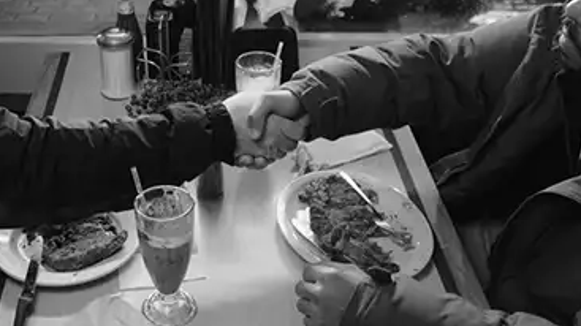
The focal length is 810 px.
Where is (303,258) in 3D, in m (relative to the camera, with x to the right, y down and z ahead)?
(0.02, 0.17, 1.43)

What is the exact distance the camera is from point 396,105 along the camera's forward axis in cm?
179

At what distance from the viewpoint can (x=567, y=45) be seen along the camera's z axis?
152cm

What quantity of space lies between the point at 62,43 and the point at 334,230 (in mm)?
1326

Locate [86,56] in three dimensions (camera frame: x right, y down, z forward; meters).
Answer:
(-0.55, -0.29, 2.12)

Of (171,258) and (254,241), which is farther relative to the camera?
(254,241)

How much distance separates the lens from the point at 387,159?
1.77 m

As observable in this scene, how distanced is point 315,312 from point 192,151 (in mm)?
381

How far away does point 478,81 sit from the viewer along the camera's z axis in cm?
184

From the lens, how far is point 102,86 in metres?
1.97

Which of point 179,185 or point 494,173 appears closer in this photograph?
point 179,185

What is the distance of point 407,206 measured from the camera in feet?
5.16

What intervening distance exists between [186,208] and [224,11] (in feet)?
2.61

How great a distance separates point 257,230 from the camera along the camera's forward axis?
4.95ft

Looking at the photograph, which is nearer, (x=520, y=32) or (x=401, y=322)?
(x=401, y=322)

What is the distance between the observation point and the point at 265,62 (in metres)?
1.88

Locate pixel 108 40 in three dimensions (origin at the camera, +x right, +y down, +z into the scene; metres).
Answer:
(-0.43, -0.29, 1.87)

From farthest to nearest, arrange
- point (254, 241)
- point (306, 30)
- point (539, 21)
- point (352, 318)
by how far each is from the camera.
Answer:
1. point (306, 30)
2. point (539, 21)
3. point (254, 241)
4. point (352, 318)

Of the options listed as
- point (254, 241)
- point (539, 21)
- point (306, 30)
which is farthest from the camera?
point (306, 30)

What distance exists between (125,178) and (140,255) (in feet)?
0.46

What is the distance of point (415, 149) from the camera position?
5.94 feet

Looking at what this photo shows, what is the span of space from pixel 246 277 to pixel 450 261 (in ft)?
1.18

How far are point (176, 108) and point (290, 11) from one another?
2.51ft
